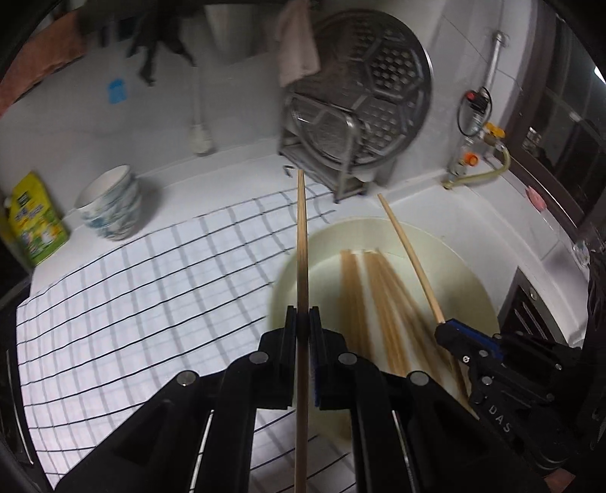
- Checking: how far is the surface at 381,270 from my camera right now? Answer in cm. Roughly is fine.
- 31 centimetres from the camera.
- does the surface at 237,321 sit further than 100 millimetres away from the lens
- yep
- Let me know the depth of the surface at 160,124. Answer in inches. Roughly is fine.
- Its depth is about 13 inches.
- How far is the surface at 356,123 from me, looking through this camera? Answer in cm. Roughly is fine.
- It's about 33 centimetres away.
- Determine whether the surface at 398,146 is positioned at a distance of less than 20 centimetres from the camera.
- nope
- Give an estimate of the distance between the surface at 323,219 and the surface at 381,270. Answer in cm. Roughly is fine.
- approx 14 centimetres
